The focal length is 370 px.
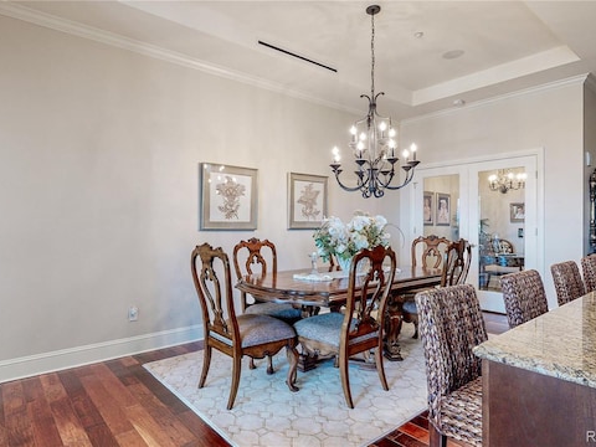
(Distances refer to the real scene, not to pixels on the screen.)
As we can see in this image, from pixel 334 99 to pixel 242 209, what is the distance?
2.07 m

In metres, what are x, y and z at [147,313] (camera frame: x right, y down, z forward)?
(-1.43, 0.85, 3.44)

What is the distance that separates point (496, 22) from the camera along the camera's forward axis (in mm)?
3567

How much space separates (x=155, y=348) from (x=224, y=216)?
1.47 meters

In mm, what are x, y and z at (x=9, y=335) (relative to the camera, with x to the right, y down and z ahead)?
(-2220, 864, 2710)

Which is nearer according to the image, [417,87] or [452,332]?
[452,332]

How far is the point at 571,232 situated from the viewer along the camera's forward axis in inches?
176

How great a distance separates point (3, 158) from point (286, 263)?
3031mm

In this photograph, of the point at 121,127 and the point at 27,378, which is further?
the point at 121,127

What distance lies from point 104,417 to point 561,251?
4.86 m

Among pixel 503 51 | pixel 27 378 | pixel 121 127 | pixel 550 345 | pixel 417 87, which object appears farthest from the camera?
pixel 417 87

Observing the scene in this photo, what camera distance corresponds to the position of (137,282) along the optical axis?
133 inches

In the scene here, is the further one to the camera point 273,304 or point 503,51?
point 503,51

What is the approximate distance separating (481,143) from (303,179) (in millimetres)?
2476

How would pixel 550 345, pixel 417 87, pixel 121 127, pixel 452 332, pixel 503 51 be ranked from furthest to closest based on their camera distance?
pixel 417 87 → pixel 503 51 → pixel 121 127 → pixel 452 332 → pixel 550 345

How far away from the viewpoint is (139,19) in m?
2.94

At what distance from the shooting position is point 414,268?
12.8 feet

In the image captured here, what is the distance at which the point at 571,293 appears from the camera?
2.31 meters

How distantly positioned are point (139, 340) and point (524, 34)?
4.68m

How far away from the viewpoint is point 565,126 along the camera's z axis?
4.54m

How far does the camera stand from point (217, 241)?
3.94m

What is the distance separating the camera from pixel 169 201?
3.60 metres

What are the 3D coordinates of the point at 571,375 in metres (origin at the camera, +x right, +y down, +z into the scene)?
(0.59, 0.33, 0.86)
